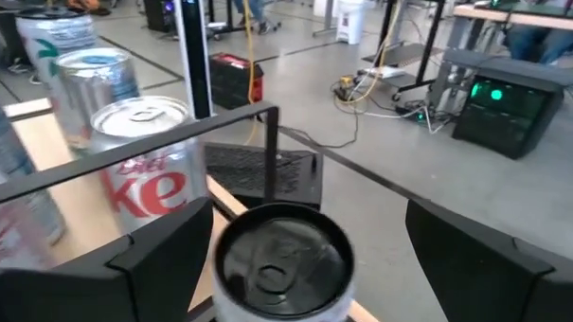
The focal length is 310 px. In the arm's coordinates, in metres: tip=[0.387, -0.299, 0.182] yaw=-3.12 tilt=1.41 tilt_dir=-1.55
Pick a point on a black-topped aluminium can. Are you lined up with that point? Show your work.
Black-topped aluminium can: pixel (284, 258)
Going straight down, the gripper lands at: (308, 251)
Offset right in the image: about -0.009 m
Offset up in the image: about -0.003 m
Image right, in the arm's axes = (cos(yaw), sin(yaw)) = (cos(-3.12), sin(-3.12)) = (-1.000, -0.022)
Image up, in the arm's axes = (-sin(yaw), cos(yaw)) = (0.022, -1.000)
Move = offset right * image right + offset up * image up = -0.009 * (-1.000, -0.022) + (-0.003) * (0.022, -1.000) = (0.009, 0.003) m
Target = tip + move = (0.387, -0.299) + (0.009, 0.003) = (0.396, -0.296) m
Length of the move = sqrt(0.009^2 + 0.003^2) = 0.009 m
Lined up (within 0.02 m)? 0.009 < 0.02, so yes
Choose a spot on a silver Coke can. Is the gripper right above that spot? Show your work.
Silver Coke can: pixel (156, 181)
Going straight down, the gripper lands at: (308, 251)
Offset right in the image: about -0.083 m
Offset up in the image: about 0.060 m
Image right, in the arm's axes = (cos(yaw), sin(yaw)) = (cos(-3.12), sin(-3.12)) = (-1.000, -0.022)
Image up, in the arm's axes = (-sin(yaw), cos(yaw)) = (0.022, -1.000)
Move = offset right * image right + offset up * image up = -0.083 * (-1.000, -0.022) + 0.060 * (0.022, -1.000) = (0.084, -0.058) m
Target = tip + move = (0.387, -0.299) + (0.084, -0.058) = (0.471, -0.357) m
Length of the move = sqrt(0.084^2 + (-0.058)^2) = 0.102 m
Lined up (within 0.02 m)? 0.102 >= 0.02, so no
